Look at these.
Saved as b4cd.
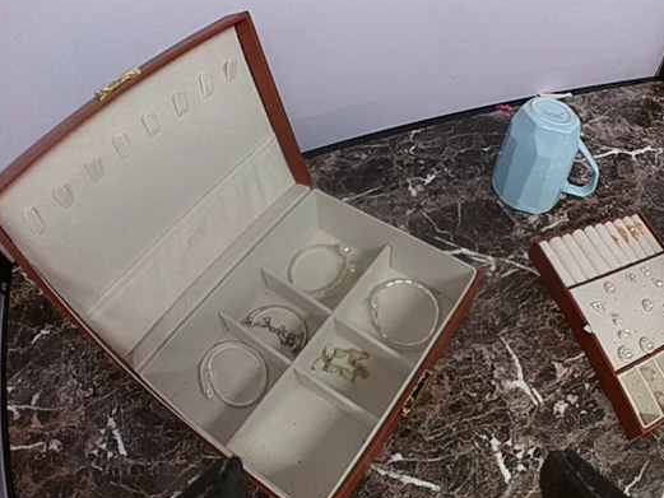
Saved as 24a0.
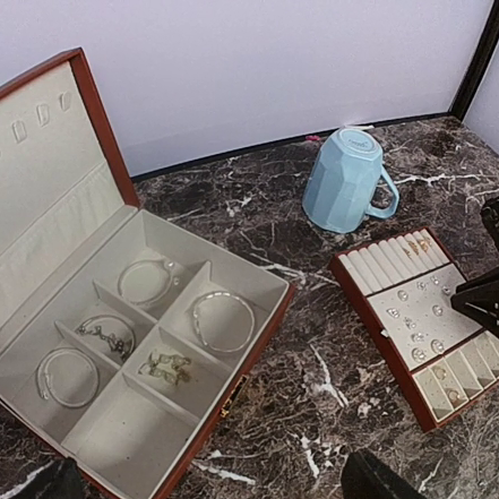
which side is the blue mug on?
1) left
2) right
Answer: 2
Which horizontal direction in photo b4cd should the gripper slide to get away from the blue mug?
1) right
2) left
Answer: 2
